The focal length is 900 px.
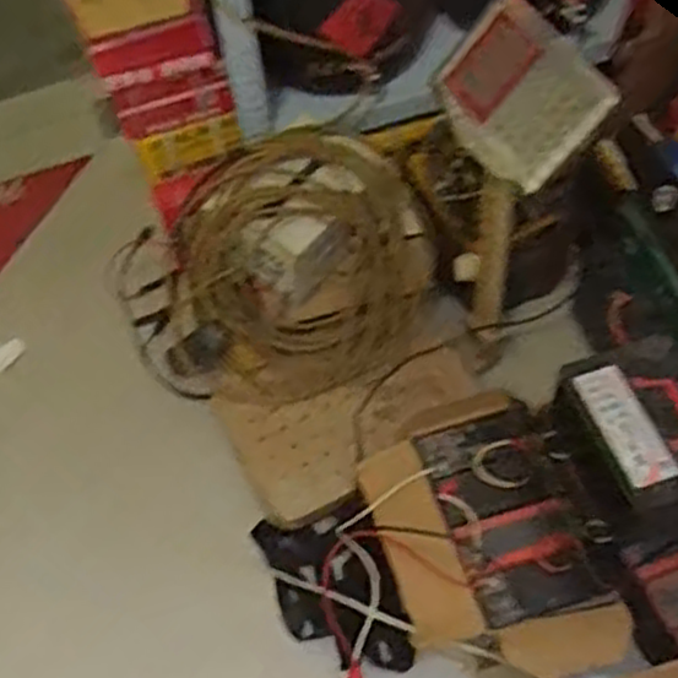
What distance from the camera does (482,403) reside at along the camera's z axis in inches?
54.20

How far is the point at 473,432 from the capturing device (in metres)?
1.357

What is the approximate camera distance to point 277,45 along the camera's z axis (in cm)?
147.7

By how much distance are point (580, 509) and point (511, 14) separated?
66.9cm

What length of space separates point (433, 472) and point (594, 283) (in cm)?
45.9

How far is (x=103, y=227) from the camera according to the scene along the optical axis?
181.0cm

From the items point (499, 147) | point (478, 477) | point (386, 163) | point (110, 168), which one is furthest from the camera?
point (110, 168)

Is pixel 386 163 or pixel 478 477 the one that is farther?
pixel 386 163

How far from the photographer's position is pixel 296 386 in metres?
1.535

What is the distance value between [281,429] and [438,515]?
1.194 ft

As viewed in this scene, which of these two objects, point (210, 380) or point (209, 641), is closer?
point (209, 641)

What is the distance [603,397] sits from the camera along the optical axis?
3.990 feet

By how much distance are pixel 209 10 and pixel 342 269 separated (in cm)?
45.0

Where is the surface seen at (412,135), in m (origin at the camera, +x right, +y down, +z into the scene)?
(0.129, -0.358, 1.597)

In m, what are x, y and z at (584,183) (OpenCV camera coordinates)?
(0.401, -0.254, 1.492)

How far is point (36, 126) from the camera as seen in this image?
2.020 m

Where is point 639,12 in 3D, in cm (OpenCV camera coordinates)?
(47.2, -51.3, 144.8)

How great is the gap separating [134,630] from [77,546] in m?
0.196

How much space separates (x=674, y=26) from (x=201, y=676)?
1.261 m

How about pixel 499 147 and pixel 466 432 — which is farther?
pixel 466 432

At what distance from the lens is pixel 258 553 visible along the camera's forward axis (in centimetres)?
145.8

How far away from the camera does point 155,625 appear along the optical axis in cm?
144.1

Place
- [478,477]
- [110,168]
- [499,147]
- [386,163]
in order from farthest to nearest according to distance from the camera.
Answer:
1. [110,168]
2. [386,163]
3. [478,477]
4. [499,147]
